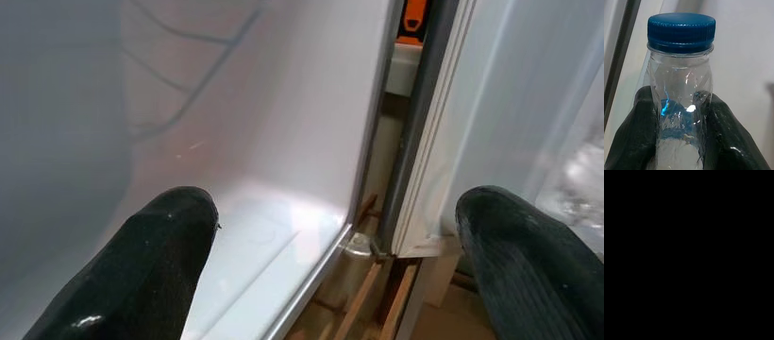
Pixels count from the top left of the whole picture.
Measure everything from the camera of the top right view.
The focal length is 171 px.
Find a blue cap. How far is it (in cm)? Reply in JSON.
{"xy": [681, 27], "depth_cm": 6.3}
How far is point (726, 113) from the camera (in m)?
0.070
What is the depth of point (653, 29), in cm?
6.8
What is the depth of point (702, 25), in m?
0.064
